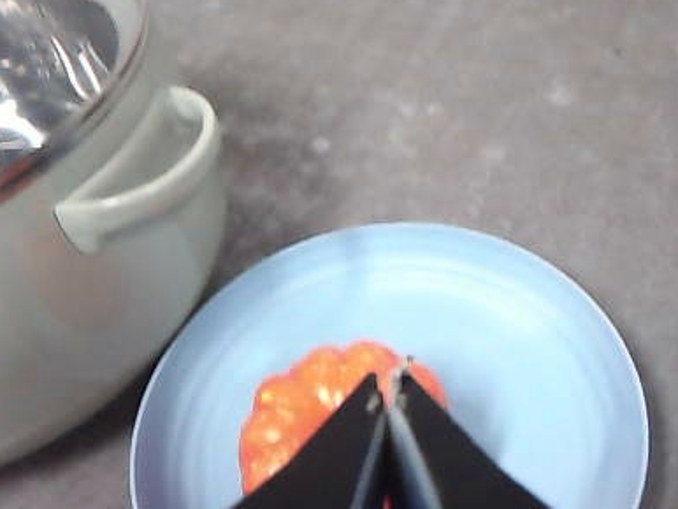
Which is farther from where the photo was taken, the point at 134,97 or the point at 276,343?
the point at 276,343

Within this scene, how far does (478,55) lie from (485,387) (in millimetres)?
246

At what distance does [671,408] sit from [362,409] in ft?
0.820

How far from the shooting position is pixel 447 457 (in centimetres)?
9.7

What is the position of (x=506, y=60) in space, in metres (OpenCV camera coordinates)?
(0.105, -0.122, 0.489)

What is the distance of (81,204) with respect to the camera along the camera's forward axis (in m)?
0.277

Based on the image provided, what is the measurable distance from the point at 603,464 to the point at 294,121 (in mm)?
273

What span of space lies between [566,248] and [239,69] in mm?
257

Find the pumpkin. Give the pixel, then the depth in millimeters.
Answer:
[295,409], 281 millimeters

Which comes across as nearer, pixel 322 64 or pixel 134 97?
pixel 134 97

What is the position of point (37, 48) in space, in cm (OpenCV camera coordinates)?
(-14.9, -10.2, 40.2)

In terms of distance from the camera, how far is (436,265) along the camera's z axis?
370 millimetres

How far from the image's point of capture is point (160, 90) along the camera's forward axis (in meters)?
0.312

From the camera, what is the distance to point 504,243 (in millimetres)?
356

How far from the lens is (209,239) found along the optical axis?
1.168ft

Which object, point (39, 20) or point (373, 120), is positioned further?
point (373, 120)

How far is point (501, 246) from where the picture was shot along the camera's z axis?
1.170 ft

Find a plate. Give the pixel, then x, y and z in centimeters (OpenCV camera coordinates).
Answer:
[541, 365], at (8.7, 4.8, 33.6)

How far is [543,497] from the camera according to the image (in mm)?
300
